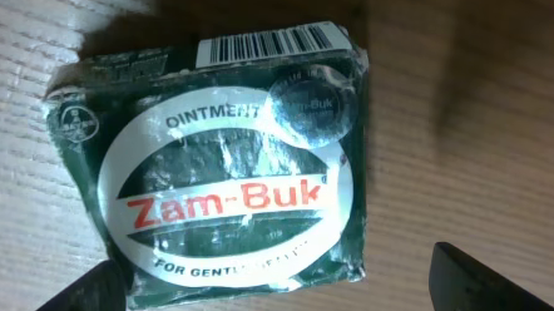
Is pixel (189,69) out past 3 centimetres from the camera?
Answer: yes
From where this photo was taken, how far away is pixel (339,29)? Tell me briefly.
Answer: The range from the camera to pixel (339,29) is 8.8 centimetres.
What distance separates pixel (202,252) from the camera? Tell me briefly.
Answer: Pixel (202,252) is at a depth of 9.6 centimetres.
